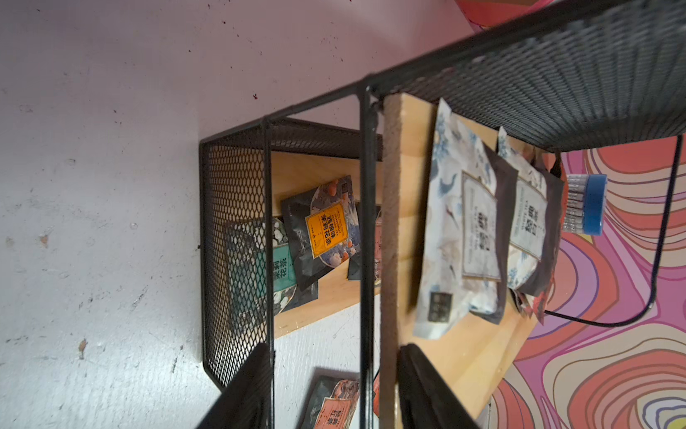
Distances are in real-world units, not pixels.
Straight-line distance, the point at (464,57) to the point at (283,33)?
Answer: 0.215 metres
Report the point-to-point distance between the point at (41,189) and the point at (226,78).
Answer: 0.127 metres
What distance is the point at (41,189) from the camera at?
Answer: 0.141 metres
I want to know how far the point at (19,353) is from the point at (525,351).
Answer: 0.892 metres
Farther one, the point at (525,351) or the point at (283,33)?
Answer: the point at (525,351)
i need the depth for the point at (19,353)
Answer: 0.142 metres
